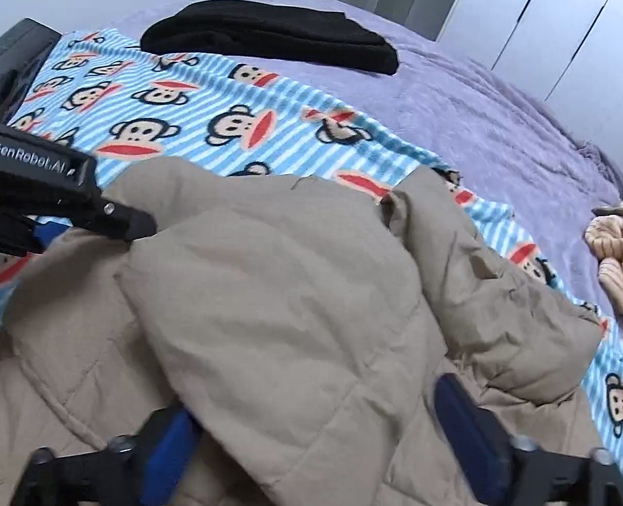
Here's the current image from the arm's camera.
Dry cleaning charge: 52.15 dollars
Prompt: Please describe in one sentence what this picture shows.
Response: The picture shows robotic grippers handling a tan padded garment on a bed with patterned and plain covers, with other fabric items nearby.

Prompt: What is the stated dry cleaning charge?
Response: 52.15 dollars

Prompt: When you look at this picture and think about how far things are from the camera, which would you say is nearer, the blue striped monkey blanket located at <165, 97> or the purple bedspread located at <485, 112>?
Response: blue striped monkey blanket

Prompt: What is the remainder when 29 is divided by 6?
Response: The remainder is 5.

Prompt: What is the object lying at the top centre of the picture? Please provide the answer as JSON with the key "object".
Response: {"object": "folded black garment"}

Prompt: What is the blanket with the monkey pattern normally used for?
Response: It is normally used to keep a person warm while resting or sleeping.

